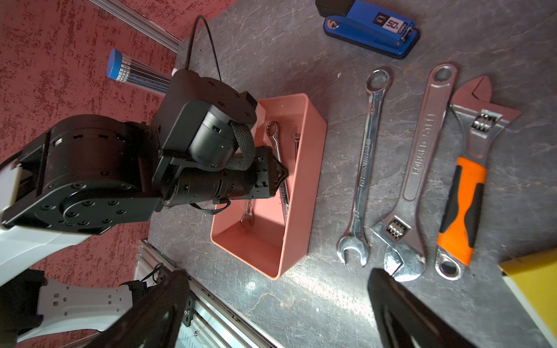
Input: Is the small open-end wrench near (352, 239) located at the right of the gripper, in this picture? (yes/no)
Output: yes
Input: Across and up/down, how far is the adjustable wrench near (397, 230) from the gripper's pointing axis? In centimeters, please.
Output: 14.9 right, then 8.0 down
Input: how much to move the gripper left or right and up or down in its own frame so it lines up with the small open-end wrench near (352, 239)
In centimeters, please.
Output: 10.8 right, then 11.5 down
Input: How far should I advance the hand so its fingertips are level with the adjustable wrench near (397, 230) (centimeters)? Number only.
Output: 12.3
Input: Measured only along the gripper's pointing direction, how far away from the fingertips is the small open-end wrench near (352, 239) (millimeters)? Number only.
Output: 142
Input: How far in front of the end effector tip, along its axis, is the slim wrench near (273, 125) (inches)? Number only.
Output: 12.5
